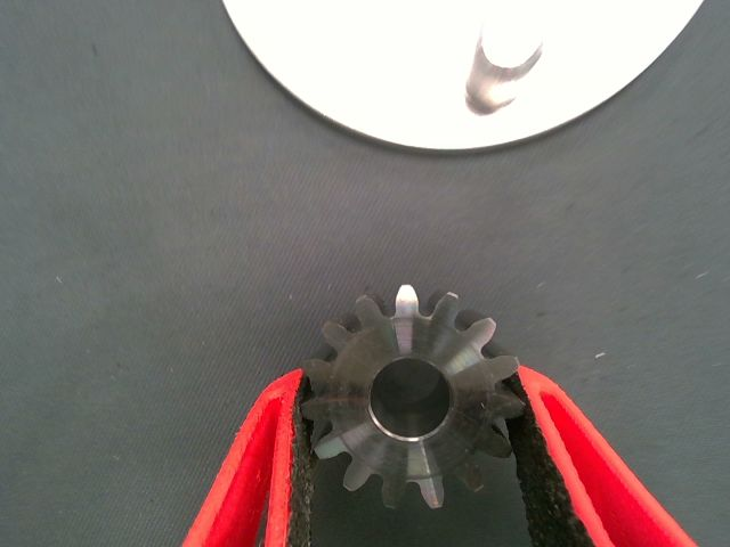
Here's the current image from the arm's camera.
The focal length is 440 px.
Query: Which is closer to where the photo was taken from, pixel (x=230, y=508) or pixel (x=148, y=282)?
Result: pixel (x=230, y=508)
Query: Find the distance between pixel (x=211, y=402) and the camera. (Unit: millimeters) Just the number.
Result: 129
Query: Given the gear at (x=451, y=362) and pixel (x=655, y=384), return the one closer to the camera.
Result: gear at (x=451, y=362)
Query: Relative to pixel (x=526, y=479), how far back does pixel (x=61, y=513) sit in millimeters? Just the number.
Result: 57
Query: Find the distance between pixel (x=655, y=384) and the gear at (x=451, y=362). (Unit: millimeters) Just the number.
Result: 75
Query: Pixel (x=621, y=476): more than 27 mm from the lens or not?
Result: Yes
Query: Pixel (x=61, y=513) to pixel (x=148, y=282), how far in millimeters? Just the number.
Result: 78
